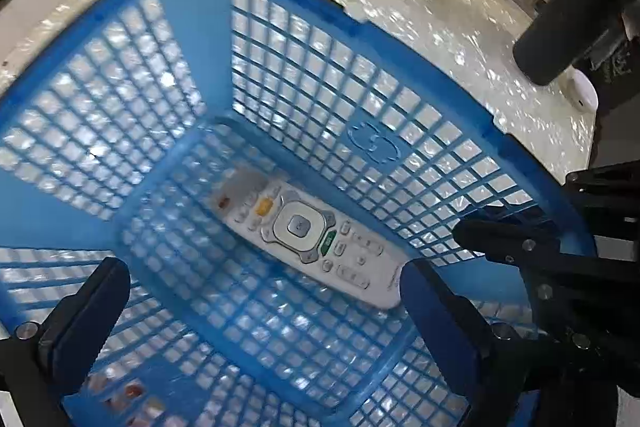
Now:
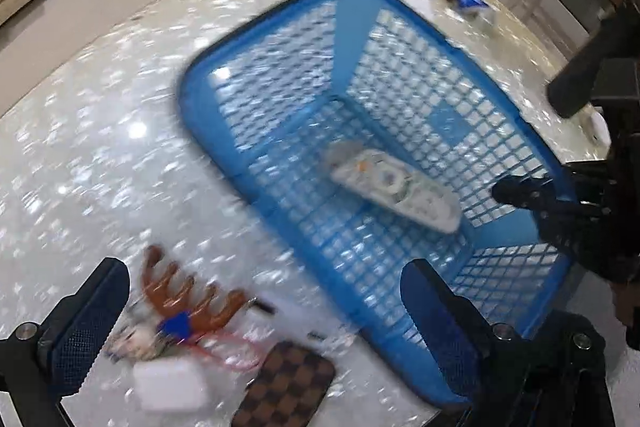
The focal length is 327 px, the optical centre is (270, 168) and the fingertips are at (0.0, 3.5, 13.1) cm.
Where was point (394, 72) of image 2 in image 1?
[283, 76]
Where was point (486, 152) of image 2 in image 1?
[438, 180]
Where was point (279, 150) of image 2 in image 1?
[152, 206]
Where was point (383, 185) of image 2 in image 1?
[294, 237]
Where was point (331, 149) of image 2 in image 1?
[222, 188]
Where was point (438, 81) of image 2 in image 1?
[346, 81]
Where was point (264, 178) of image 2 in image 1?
[140, 248]
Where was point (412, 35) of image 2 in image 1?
[291, 19]
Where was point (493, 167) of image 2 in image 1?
[453, 199]
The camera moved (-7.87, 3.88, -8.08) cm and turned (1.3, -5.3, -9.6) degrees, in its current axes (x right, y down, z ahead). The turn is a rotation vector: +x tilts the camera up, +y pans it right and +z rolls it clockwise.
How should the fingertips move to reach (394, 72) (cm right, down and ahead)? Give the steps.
Same point in image 1: (283, 76)
Lens distortion: too large to triangulate
Depth by eye ~ 26.9 cm
Right of the camera ~ 11.2 cm
Down from the camera ~ -8.6 cm
Offset = (right, down, depth) - fingertips = (11.2, -8.6, 26.9) - (0.0, 3.5, 13.1) = (11.2, -12.1, 13.8) cm
Would the fingertips close on that exact spot? no
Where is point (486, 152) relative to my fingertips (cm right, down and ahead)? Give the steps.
Same point in image 1: (438, 180)
Lens distortion: too large to triangulate
Depth by eye ~ 22.4 cm
Right of the camera ~ 17.6 cm
Down from the camera ~ -1.3 cm
Offset = (right, down, depth) - fingertips = (17.6, -1.3, 22.4) - (0.0, 3.5, 13.1) = (17.6, -4.8, 9.3) cm
Would the fingertips close on that exact spot? no
